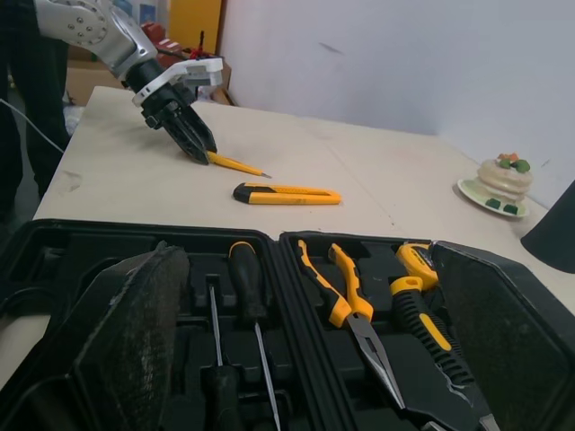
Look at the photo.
the depth at the point at <113, 18>, in centimetres? Reply in plain English.
The point at <113, 18> sits about 39.0 centimeters away.

Could you estimate how much farther the point at <42, 211> is from the camera than the point at <77, 269>, in centimetres? Reply in plain English.
Approximately 6.6 centimeters.

What's the 3D distance the point at <42, 211> to the point at <140, 184>, in centimetres? Reply in plain English.
About 9.5 centimeters, straight-line.

Tell me which of the point at <140, 184> and the point at <243, 336> sits nearer to the lens. Reply in plain English.
It's the point at <243, 336>.

Between the point at <274, 404> and the point at <390, 241>, which is further from where the shot was taken? Reply in plain English.
The point at <390, 241> is farther.

How far apart, point to point, are the point at <274, 404> and the point at <113, 18>, in centimetres? Reply in plain English.
About 42.5 centimeters.

The point at <243, 336> and the point at <390, 241>: distance, in centimetres? Reply in plain English.
roughly 18.9 centimeters

